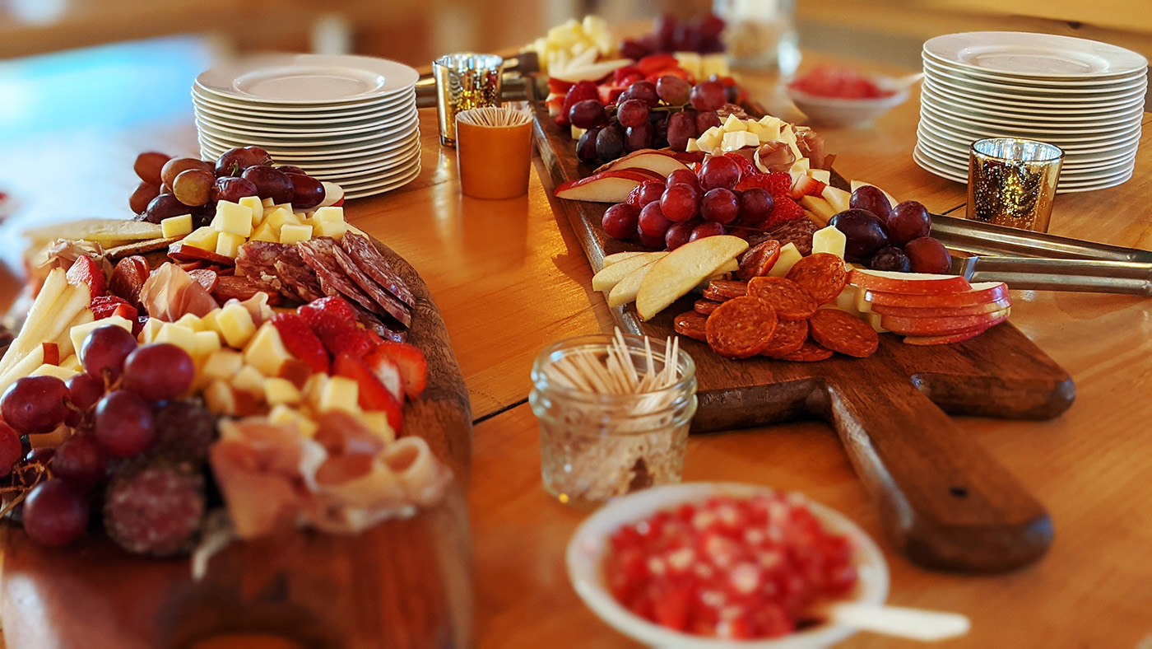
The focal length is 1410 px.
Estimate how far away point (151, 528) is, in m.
0.596
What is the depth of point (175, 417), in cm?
61.3
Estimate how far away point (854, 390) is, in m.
0.736
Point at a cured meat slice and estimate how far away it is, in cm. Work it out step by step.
Position in the image: (372, 288)
Endpoints: (332, 249), (411, 323)
Size in the image = √((411 − 332)² + (323 − 249)²) = 108 px
Actual size ≈ 6.2 cm
Distance from the camera = focal length × actual size / size in the image = 1410 × 6.2 / 108 = 80.9 cm
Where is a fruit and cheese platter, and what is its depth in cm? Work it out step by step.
Position in the image: (797, 294)
Endpoints: (553, 72), (1046, 525)
Size in the image = √((1046 − 553)² + (525 − 72)²) = 670 px
Actual size ≈ 37.9 cm
Distance from the camera = focal length × actual size / size in the image = 1410 × 37.9 / 670 = 79.8 cm
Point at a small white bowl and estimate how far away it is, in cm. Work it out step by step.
Position in the image: (846, 107)
Endpoints: (797, 107), (907, 100)
Size in the image = √((907 − 797)² + (107 − 100)²) = 110 px
Actual size ≈ 10.2 cm
Distance from the camera = focal length × actual size / size in the image = 1410 × 10.2 / 110 = 130.7 cm
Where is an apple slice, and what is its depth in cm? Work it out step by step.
Position in the image: (907, 282)
Endpoints: (848, 278), (970, 286)
Size in the image = √((970 − 848)² + (286 − 278)²) = 122 px
Actual size ≈ 6.8 cm
Distance from the camera = focal length × actual size / size in the image = 1410 × 6.8 / 122 = 78.6 cm
